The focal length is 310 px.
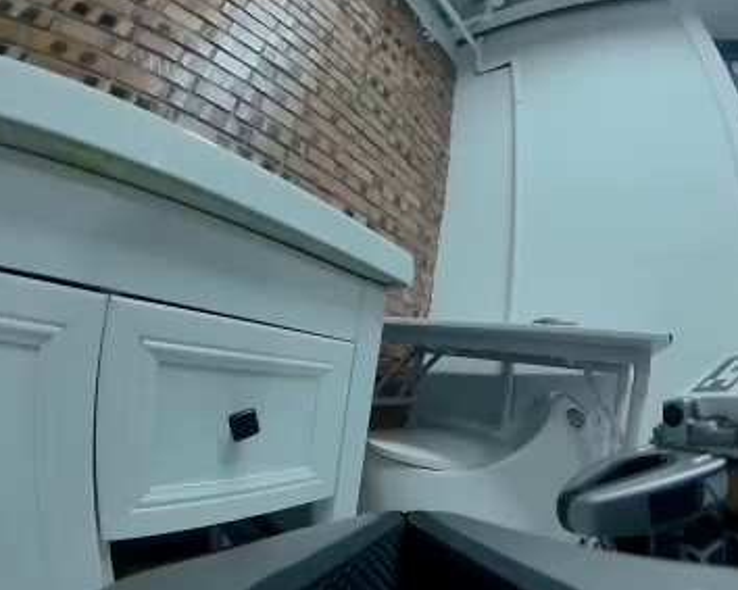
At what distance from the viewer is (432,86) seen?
59.99 inches

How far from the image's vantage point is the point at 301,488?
1.133 ft

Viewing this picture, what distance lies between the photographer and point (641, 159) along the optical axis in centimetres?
97.4

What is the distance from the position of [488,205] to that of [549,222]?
0.948ft

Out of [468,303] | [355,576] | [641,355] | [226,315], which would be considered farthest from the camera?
[468,303]

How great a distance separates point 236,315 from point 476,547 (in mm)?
302

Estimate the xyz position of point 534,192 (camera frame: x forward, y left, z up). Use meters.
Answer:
(1.225, -0.686, 0.450)

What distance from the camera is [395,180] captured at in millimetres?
1256

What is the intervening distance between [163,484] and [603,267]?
1310 millimetres

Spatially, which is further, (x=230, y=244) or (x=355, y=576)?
(x=230, y=244)

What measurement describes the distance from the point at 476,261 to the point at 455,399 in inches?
23.30

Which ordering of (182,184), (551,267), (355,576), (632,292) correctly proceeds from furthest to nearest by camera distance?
(551,267) → (632,292) → (182,184) → (355,576)

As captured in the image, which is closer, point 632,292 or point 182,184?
point 182,184

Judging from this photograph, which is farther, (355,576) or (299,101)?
(299,101)

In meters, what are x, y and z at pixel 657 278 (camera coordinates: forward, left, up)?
(0.847, -0.980, 0.095)

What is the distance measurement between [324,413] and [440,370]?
90.1 cm

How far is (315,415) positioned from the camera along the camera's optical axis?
37.2cm

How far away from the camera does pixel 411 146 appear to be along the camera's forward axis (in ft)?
4.437

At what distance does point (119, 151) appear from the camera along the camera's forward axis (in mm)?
206

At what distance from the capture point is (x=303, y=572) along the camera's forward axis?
5.4 cm

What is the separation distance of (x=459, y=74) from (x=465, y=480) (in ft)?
6.918

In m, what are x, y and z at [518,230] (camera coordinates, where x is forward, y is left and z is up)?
(1.224, -0.606, 0.280)

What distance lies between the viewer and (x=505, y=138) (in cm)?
139.2
